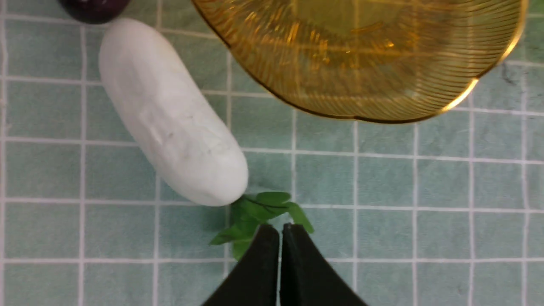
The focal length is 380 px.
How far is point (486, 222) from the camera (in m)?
0.303
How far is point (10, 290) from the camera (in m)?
0.246
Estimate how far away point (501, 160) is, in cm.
30.7
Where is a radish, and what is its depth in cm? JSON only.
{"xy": [176, 128], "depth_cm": 21.1}
